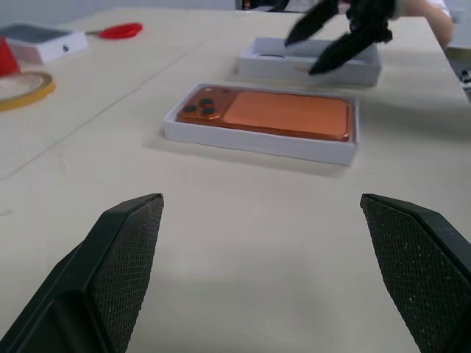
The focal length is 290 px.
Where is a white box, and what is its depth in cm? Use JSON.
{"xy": [335, 152], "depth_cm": 23.9}
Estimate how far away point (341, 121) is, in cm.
25.8
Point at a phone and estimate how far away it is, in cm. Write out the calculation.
Pixel: (208, 103)
Opposite edges: (184, 104), (351, 120)
Size in pixels = √((351 - 184)² + (120 - 104)²) = 168 px
Real size ≈ 15.8 cm
Distance from the camera = focal length × real size / size in pixels = 290 × 15.8 / 168 = 27.3 cm
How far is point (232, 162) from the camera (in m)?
0.251
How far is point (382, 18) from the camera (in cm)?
29.3
